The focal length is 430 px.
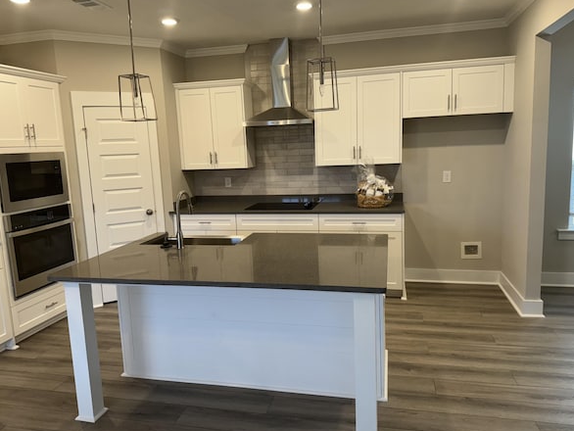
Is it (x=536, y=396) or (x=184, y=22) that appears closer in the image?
(x=536, y=396)

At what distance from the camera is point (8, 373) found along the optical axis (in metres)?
3.00

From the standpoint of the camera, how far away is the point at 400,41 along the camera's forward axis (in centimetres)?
428

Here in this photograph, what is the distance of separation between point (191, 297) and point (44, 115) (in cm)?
228

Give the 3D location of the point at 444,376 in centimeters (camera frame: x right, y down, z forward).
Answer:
(99, 101, 275)

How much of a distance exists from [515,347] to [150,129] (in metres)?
3.63

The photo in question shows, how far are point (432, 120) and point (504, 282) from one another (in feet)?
5.70

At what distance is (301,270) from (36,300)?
8.84 feet

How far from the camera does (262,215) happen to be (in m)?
4.24

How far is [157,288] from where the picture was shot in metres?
2.64

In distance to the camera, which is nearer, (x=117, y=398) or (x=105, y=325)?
(x=117, y=398)

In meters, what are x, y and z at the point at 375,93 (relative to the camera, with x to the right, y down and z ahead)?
(0.84, -1.16, 4.10)

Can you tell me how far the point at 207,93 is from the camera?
4.43 m

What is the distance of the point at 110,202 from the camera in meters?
4.13

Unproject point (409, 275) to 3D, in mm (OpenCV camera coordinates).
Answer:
(1317, 645, 4658)

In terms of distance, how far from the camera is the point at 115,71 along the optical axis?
13.4 ft

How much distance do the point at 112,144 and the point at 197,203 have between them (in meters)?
1.17

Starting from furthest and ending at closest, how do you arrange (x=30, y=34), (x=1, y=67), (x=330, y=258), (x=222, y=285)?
(x=30, y=34), (x=1, y=67), (x=330, y=258), (x=222, y=285)

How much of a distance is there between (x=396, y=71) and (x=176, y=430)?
11.3 ft

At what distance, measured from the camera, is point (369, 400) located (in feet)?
6.51

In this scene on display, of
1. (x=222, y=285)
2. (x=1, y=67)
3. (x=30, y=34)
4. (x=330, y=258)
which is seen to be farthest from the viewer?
(x=30, y=34)

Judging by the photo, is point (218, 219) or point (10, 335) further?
point (218, 219)

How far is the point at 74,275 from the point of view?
7.13ft
